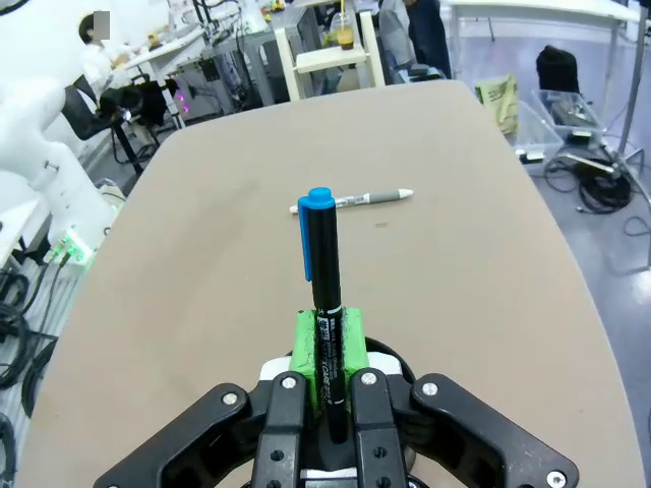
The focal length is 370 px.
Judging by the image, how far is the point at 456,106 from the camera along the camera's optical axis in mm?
534

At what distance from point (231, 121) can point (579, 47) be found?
4.209 meters

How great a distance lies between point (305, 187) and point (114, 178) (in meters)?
2.665

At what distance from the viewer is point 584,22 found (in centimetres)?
114.4

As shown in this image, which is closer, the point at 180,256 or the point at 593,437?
the point at 593,437

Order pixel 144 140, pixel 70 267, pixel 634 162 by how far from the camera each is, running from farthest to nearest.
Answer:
1. pixel 144 140
2. pixel 634 162
3. pixel 70 267

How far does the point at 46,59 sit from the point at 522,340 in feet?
10.566

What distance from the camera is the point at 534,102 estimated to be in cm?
186.5

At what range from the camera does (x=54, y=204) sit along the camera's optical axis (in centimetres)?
59.8

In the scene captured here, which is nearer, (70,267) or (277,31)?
(70,267)

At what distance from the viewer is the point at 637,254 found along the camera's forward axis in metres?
1.203

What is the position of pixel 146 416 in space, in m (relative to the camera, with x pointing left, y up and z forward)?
(0.161, -0.148, 0.282)

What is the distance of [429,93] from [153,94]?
2.226 m

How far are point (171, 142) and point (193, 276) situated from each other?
15.79 inches

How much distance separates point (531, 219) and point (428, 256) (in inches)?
4.89

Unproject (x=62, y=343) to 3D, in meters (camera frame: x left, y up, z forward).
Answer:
(0.324, -0.112, 0.360)

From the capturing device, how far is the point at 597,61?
261.0cm

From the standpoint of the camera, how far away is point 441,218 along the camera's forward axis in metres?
0.374

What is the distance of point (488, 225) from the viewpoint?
353 mm

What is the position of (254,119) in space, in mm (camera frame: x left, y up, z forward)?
(132, 245, 645)

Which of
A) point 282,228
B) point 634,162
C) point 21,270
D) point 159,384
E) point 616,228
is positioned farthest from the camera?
point 634,162

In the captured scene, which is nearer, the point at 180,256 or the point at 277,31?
the point at 180,256

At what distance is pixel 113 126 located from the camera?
2.003 metres
